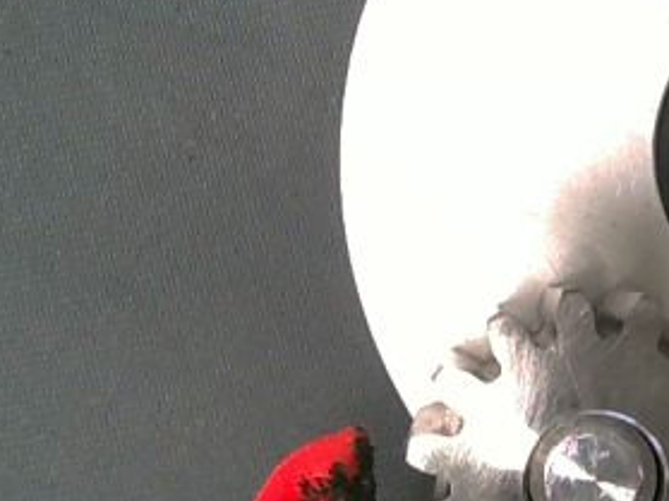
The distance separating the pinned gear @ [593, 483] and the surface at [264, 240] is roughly 6.4 cm.
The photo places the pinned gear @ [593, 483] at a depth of 9.0 cm.
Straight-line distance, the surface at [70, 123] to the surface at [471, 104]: 5.9 cm.
